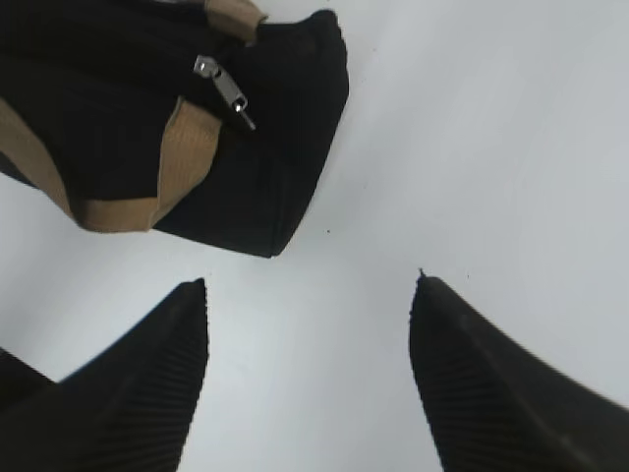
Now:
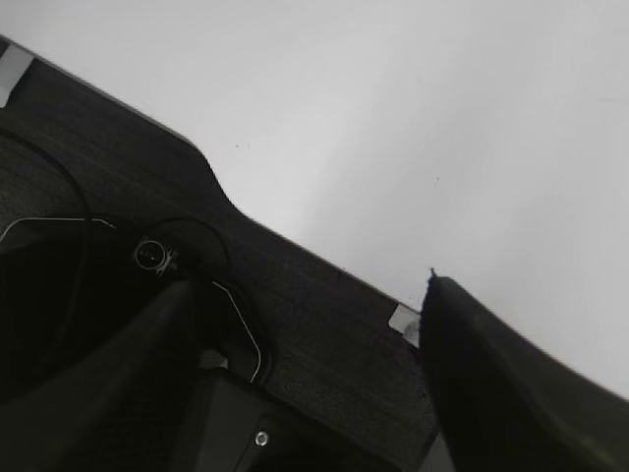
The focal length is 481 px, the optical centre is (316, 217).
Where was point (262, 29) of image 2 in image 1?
[225, 357]
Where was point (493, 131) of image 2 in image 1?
[395, 455]
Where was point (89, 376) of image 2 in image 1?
on the gripper
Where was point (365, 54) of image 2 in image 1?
[304, 384]
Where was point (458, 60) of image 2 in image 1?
[375, 394]
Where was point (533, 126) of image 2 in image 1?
[425, 453]
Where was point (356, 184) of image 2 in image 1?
out of view
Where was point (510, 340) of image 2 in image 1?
on the gripper
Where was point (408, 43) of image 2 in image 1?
[338, 377]
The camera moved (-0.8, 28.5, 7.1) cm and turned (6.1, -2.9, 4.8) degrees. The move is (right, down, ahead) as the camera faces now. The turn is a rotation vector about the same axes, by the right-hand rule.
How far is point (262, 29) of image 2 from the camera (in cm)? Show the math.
Match in image 1: (225, 357)
Lens distortion: small
Corrected for the turn = (225, 357) rotated by (-6.1, 2.9, -4.8) degrees = (262, 420)
Disparity in y = 420 − 29 = 391 px
Pixels from centre = 420 − 217 = 203 px
Depth = (focal length × move down − pixels from centre × move ahead) / disparity = (481 × 28.5 − 203 × 7.1) / 391 = (13708.5 − 1441.3) / 391 = 12267.2 / 391 = 31.4 cm
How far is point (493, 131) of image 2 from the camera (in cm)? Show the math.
Match in image 1: (395, 455)
Lens distortion: small
Corrected for the turn = (395, 455) rotated by (-6.1, 2.9, -4.8) degrees = (449, 516)
Disparity in y = 516 − 131 = 385 px
Pixels from centre = 516 − 217 = 299 px
Depth = (focal length × move down − pixels from centre × move ahead) / disparity = (481 × 28.5 − 299 × 7.1) / 385 = (13708.5 − 2122.9) / 385 = 11585.6 / 385 = 30.1 cm
